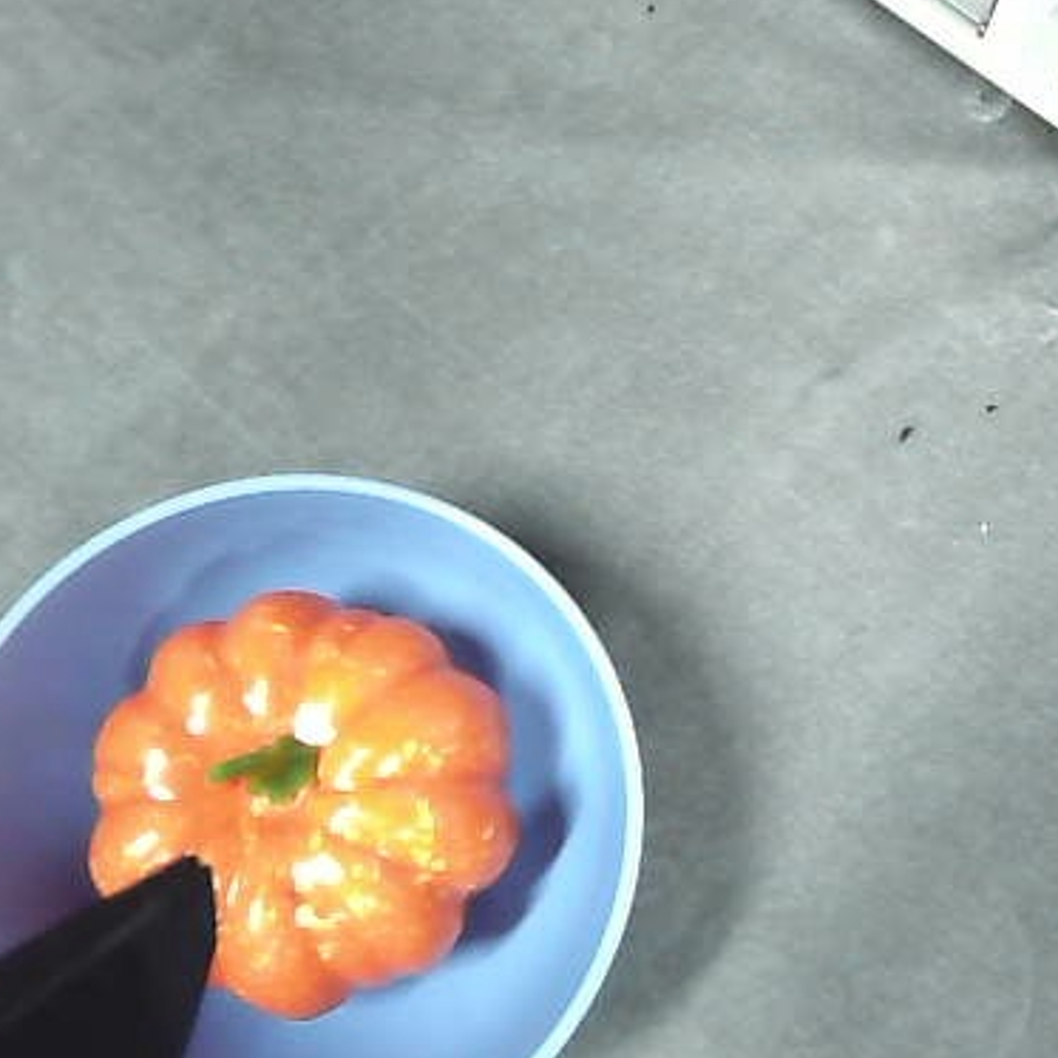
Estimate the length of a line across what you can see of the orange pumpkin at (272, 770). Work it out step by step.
Actual size ≈ 7.6 cm
Edge pixels: (147, 679), (464, 909)
Size in the image = √((464 - 147)² + (909 - 679)²) = 392 px
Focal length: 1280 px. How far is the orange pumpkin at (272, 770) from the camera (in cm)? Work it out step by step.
Depth = focal length × actual size / size in the image = 1280 × 7.6 / 392 = 24.8 cm
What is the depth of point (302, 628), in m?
0.25
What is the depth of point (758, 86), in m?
0.35
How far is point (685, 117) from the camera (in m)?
0.34
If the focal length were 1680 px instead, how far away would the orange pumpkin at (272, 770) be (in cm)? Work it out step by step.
Depth = focal length × actual size / size in the image = 1680 × 7.6 / 392 = 32.6 cm
